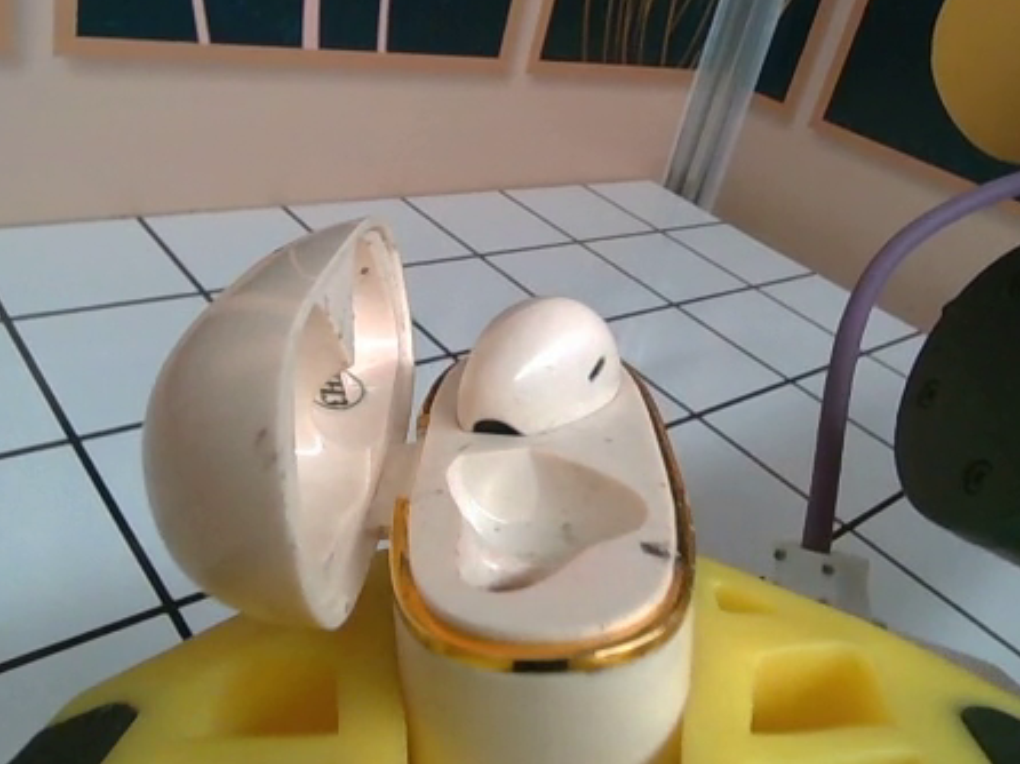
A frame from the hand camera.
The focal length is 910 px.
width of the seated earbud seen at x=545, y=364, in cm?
Just about 1.5 centimeters.

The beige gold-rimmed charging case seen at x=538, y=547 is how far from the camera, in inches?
I'd estimate 2.7 inches.

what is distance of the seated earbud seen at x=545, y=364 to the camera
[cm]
The depth is 8.2 centimeters.

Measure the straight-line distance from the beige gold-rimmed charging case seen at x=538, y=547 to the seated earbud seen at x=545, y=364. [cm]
My estimate is 1.9 centimeters.

